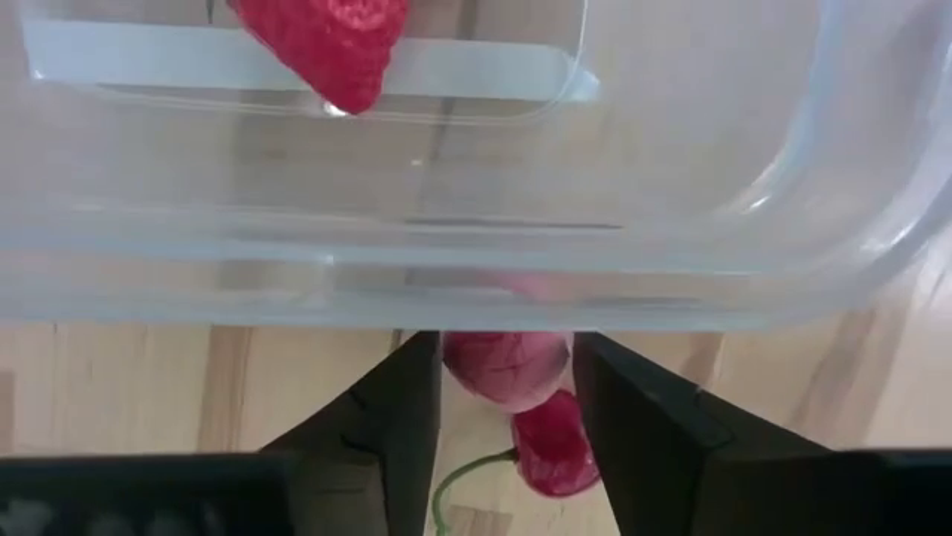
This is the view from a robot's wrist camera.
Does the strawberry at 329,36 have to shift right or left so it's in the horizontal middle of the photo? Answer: right
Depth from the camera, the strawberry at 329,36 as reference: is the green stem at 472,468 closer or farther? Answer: farther
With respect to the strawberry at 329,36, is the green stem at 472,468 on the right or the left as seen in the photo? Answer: right
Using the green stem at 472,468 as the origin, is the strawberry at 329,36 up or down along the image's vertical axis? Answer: up
